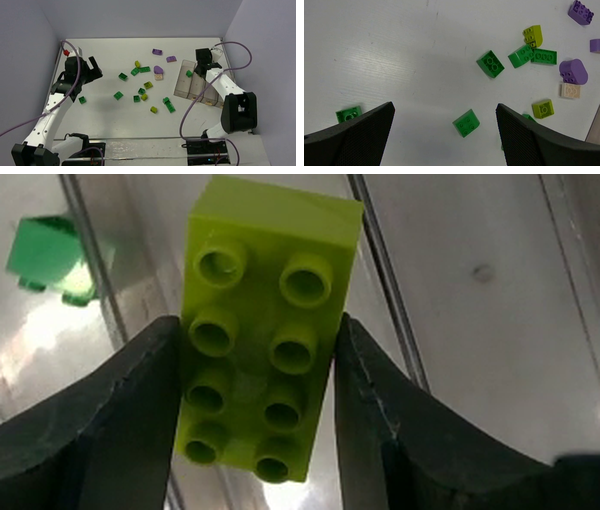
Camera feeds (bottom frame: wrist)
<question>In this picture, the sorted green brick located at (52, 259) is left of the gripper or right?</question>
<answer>Left, judging by the image.</answer>
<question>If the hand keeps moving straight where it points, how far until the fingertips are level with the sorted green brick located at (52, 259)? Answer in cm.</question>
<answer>Close to 5.9cm.</answer>
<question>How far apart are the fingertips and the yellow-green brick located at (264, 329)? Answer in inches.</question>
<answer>Distance is 0.6in.</answer>
